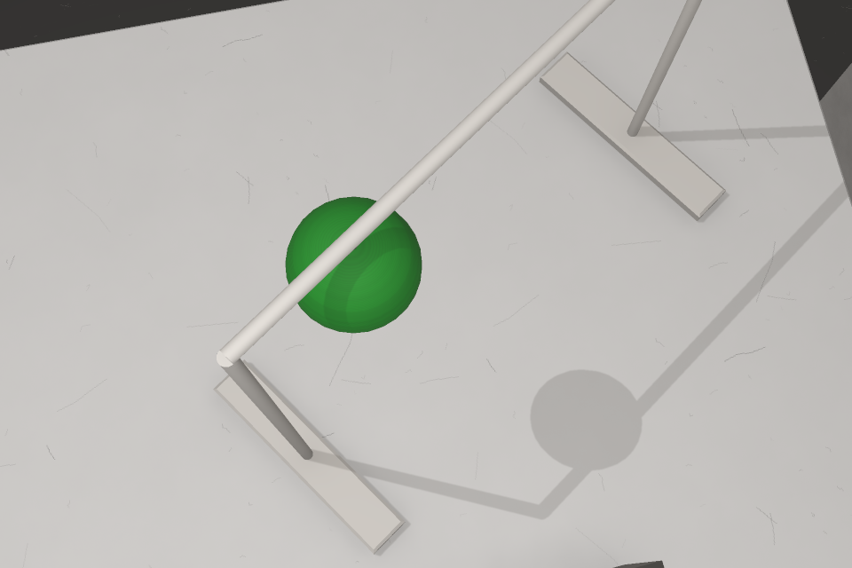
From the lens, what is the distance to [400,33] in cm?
86.6

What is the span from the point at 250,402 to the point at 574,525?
0.788 feet

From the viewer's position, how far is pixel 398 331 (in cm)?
80.4

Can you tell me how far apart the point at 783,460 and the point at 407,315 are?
28.3 centimetres

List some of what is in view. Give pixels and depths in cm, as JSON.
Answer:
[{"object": "ball", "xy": [363, 273], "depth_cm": 46.9}]

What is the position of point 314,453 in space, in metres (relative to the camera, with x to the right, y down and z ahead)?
(-0.077, 0.117, 0.769)

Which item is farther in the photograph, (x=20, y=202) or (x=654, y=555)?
(x=20, y=202)

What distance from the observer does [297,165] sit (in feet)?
2.75

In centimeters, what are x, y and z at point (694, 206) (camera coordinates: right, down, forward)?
(19.7, -5.7, 81.8)

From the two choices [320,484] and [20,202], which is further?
[20,202]

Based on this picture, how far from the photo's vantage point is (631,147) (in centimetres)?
83.0

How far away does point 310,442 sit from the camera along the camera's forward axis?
771mm

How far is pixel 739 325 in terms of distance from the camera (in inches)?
31.76

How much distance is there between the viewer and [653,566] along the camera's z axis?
645mm

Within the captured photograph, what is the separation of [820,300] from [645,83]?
0.21 m

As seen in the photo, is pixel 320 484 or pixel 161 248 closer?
pixel 320 484

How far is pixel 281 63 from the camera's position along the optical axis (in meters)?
0.86

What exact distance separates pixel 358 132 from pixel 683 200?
248 millimetres
